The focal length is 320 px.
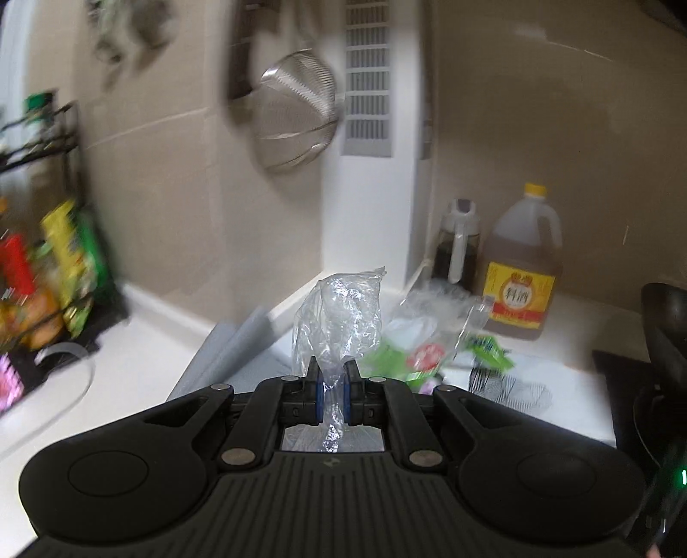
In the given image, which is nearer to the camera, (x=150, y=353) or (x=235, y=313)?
(x=235, y=313)

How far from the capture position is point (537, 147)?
44.1 cm

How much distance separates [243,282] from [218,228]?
8.3cm

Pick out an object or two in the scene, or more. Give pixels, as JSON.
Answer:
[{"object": "crumpled clear plastic wrapper", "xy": [336, 317]}]

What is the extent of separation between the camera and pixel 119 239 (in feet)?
1.533

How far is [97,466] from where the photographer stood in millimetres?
45

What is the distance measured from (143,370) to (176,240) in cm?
20.5

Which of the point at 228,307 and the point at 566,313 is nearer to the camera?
the point at 228,307

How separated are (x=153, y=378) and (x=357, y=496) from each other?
45.2 centimetres

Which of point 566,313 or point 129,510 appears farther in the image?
point 566,313

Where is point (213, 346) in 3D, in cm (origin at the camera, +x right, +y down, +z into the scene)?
(-14.9, 7.0, 36.7)

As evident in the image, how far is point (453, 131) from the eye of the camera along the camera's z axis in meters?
0.503

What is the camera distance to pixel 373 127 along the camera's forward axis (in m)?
0.433

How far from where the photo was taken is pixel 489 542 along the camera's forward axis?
0.113 feet

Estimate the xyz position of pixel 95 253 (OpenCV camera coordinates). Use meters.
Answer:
(-0.412, -0.060, 0.438)

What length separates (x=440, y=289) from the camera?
432 millimetres

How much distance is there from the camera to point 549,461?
5.0 centimetres

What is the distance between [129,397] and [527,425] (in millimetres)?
459
